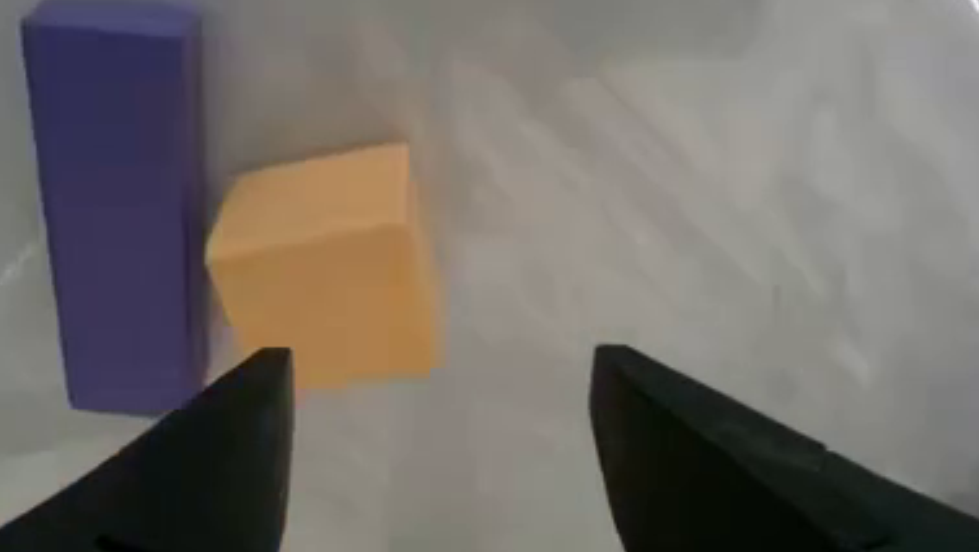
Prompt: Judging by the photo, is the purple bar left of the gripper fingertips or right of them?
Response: left

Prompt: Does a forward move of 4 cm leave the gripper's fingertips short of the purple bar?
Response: No.

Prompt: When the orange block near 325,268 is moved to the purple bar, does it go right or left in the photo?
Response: left

